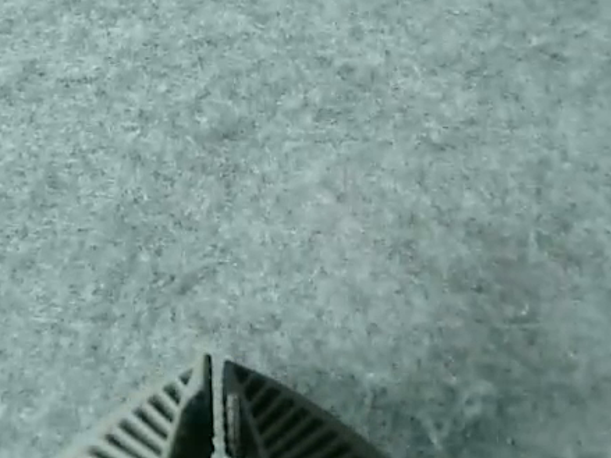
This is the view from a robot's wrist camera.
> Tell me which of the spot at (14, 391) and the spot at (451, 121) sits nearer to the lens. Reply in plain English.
The spot at (14, 391) is nearer.
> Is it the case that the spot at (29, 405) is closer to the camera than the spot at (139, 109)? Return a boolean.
true
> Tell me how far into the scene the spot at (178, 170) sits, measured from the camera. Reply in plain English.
Maybe 0.160 m.
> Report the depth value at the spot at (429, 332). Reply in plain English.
Maybe 0.157 m.
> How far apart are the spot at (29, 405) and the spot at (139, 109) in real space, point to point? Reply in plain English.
Roughly 0.078 m.
